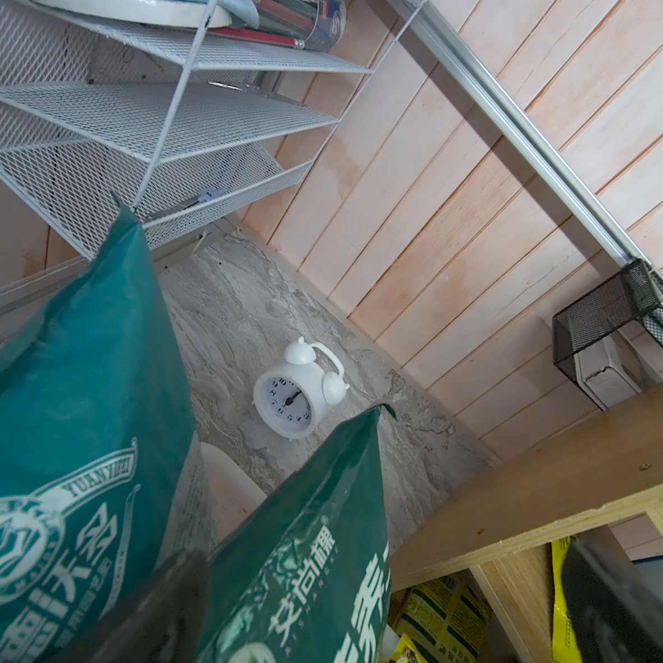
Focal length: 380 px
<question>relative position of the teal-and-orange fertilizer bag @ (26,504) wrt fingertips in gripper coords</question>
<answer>It's 0.094 m to the left, 0.008 m up and 0.008 m forward.</answer>
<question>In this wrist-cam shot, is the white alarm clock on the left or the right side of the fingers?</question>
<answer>I'm going with left.</answer>
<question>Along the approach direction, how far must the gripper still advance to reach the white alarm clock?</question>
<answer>Estimated 0.298 m.</answer>
